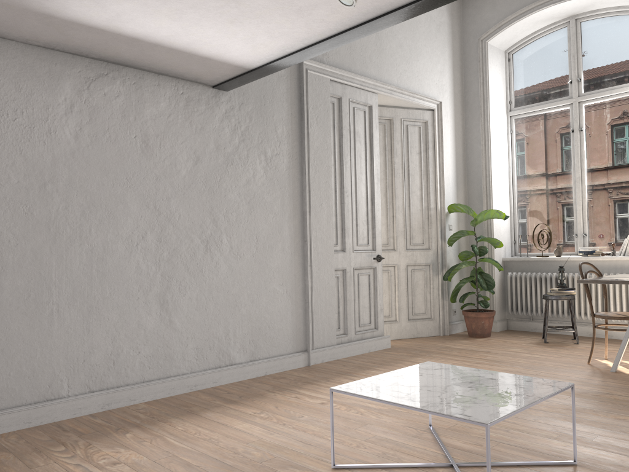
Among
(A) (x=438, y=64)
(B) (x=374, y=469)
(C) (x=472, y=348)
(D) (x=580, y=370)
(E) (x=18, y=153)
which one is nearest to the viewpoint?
(B) (x=374, y=469)

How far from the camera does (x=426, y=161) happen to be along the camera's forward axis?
6773 mm

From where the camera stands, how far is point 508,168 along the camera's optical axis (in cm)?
734

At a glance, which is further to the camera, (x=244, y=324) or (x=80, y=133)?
(x=244, y=324)

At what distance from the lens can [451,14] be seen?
23.5ft

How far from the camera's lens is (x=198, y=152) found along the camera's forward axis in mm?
4411

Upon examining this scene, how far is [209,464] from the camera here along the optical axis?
2.76 meters

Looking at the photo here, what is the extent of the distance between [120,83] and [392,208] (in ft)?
11.8

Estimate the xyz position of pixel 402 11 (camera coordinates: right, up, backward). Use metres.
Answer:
(0.51, 1.33, -3.16)

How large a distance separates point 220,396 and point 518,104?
5564 mm

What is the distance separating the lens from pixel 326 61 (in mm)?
5482

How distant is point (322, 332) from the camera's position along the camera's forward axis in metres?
5.32

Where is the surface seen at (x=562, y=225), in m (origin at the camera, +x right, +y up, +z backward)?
(3.13, 0.20, -6.88)

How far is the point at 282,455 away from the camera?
2865mm

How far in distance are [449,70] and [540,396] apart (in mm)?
5515

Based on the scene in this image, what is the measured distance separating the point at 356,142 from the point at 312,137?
70 centimetres

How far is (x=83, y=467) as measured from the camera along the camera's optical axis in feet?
9.09

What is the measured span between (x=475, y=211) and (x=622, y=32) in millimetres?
2654

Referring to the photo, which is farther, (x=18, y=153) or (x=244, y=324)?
(x=244, y=324)

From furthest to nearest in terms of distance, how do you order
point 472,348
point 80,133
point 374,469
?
point 472,348, point 80,133, point 374,469

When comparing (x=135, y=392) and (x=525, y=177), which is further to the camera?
(x=525, y=177)

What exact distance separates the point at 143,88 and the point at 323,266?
233 centimetres

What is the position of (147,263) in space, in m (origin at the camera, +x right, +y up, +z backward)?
(-1.25, -0.17, -4.07)
